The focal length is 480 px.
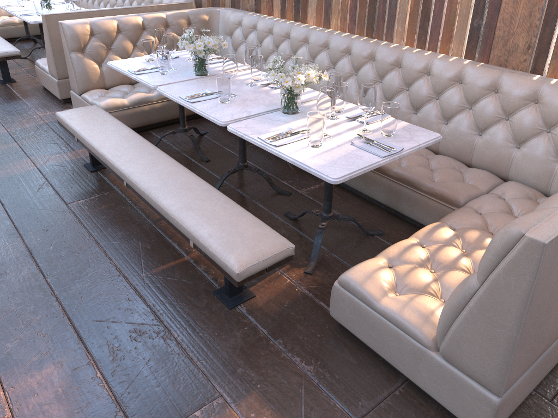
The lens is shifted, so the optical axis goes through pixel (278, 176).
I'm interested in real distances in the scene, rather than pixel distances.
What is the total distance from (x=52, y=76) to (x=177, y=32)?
1329 mm

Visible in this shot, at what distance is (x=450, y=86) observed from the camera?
307 cm

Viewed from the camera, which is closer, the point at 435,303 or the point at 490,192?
the point at 435,303

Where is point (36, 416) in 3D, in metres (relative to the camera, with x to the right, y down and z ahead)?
(-0.88, 0.87, 1.75)

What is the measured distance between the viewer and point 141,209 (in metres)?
3.04

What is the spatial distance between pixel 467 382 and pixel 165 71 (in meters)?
2.63

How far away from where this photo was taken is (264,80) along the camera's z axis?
10.7 feet

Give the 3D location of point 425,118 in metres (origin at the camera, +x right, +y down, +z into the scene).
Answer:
(0.97, -0.38, 3.17)

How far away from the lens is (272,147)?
226cm

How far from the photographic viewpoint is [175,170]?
2.64 metres

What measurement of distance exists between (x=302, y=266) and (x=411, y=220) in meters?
0.80

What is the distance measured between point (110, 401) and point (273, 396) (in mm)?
611

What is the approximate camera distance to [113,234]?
2785mm

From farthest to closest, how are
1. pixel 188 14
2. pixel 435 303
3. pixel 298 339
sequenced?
pixel 188 14 → pixel 298 339 → pixel 435 303

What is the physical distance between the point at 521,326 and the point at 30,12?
586 centimetres

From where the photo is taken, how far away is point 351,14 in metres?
3.83

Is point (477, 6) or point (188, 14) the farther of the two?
point (188, 14)

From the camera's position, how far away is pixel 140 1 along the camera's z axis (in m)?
6.18

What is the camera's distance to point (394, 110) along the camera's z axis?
2321mm

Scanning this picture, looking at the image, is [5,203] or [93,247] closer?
[93,247]

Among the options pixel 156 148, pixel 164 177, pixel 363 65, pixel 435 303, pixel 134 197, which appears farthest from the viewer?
pixel 363 65

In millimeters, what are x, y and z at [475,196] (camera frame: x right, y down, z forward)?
(1092, 109, 2672)

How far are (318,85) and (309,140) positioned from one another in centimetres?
175
